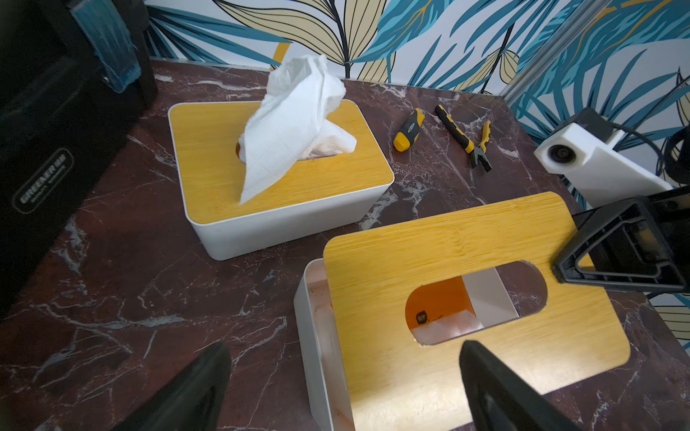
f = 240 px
jaw alignment to the tissue paper at (288,133) (centimeters; use signs: + is right and down): -4.1, -5.7
TCP lateral offset to the white tissue box at (327,192) (centimeters; use signs: + is right): -1.7
forward gap from the jaw tips along the gripper's pointing direction to the tissue paper at (288,133) (centimeters): 12.2
